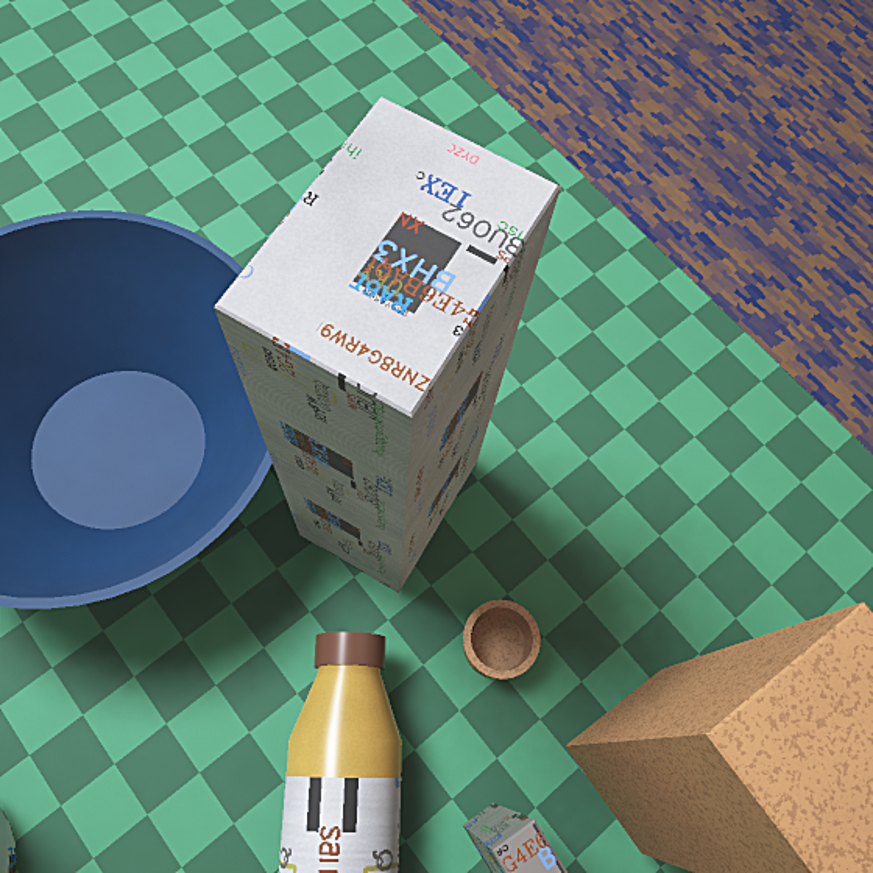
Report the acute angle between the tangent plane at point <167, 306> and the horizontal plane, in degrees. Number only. 55
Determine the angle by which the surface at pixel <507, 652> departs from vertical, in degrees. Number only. 90
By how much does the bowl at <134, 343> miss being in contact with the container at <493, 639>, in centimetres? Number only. 11
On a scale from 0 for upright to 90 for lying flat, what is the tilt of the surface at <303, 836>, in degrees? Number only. 55
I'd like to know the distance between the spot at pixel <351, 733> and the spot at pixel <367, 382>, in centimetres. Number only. 18
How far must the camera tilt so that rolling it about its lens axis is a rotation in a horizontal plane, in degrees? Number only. 22
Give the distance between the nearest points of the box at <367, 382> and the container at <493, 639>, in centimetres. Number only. 3
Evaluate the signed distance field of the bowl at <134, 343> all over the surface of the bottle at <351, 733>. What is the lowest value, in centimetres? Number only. 6
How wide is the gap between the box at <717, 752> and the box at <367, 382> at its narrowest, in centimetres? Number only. 10
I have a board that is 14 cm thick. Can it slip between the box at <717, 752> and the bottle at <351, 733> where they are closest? No.
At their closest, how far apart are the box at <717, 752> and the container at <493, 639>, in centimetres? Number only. 4
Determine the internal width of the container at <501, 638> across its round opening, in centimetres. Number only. 3
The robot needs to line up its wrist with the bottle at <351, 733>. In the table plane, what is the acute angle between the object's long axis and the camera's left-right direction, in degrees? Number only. 89
